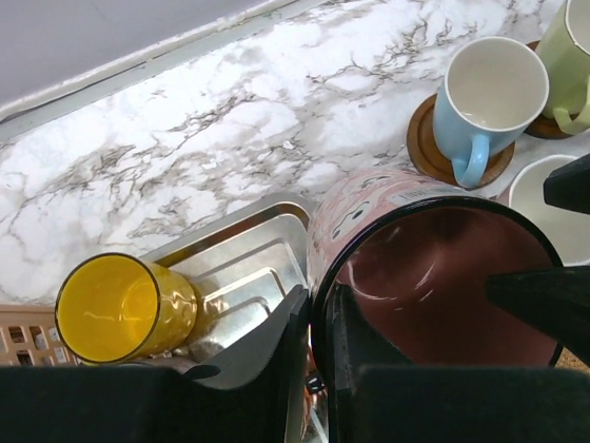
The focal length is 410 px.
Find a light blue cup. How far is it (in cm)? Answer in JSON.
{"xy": [494, 92], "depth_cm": 36.9}
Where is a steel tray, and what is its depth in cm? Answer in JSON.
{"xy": [243, 261], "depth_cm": 41.7}
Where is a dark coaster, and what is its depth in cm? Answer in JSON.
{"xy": [426, 155], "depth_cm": 42.1}
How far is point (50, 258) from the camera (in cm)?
42.8
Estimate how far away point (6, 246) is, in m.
0.43
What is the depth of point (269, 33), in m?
0.47
